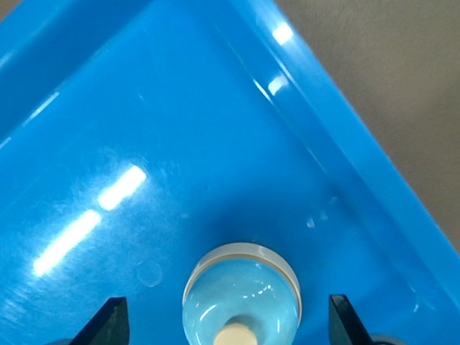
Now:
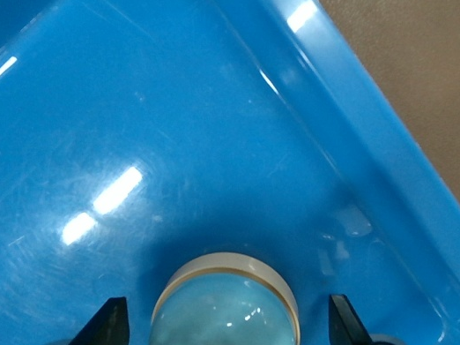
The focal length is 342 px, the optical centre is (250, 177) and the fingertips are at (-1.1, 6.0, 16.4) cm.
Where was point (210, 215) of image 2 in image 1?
[227, 211]
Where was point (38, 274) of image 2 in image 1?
[89, 263]
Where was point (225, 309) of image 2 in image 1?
[242, 285]
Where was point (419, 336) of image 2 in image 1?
[398, 308]
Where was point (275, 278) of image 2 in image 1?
[280, 261]
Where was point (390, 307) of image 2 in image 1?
[373, 284]
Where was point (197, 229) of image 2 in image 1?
[218, 224]
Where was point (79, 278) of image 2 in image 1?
[122, 265]
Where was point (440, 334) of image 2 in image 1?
[414, 306]
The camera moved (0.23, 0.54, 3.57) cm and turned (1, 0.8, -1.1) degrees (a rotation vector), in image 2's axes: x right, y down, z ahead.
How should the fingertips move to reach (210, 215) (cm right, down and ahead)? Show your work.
In image 1: (227, 211)
Lens distortion: small, but the point shifts too little to triangulate reliably
Depth by eye ~ 15.0 cm
Right of the camera = (x - centre x) * depth / focal length = (210 - 250) * 15.0 / 342 = -1.8 cm
Down from the camera = (y - centre y) * depth / focal length = (215 - 177) * 15.0 / 342 = 1.7 cm
From the fingertips = (right, down, depth) - fingertips = (-1.8, 1.7, 15.0) - (-1.1, 6.0, 16.4) = (-0.7, -4.3, -1.4) cm
Between the fingers? no
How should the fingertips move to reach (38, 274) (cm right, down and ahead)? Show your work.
In image 1: (89, 263)
Lens distortion: small
With the camera's turn undone = (89, 263) rotated by (-1, -0.8, 1.1) degrees = (81, 267)
Disparity in x = 81 - 38 = 43 px
Pixels from centre = 81 - 250 = -169 px
Depth = (focal length * move right - pixels from centre * move ahead) / disparity = (342 * 0.23 - (-169) * 3.57) / 43 = (78.66 - (-603.33)) / 43 = 681.99 / 43 = 15.9 cm
Right of the camera ~ -10.0 cm
Down from the camera ~ 4.6 cm
From the fingertips = (right, down, depth) - fingertips = (-10.0, 4.6, 15.9) - (-1.1, 6.0, 16.4) = (-8.9, -1.4, -0.5) cm
Between the fingers? no
